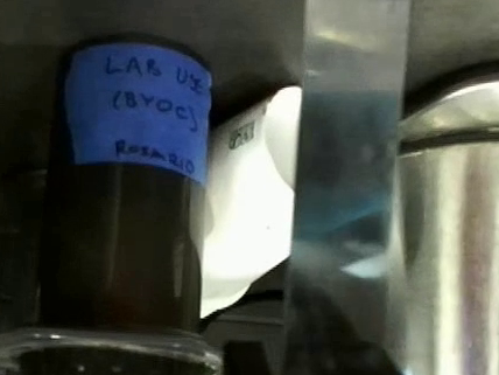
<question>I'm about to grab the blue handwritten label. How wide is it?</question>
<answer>It measures about 5.4 centimetres.</answer>
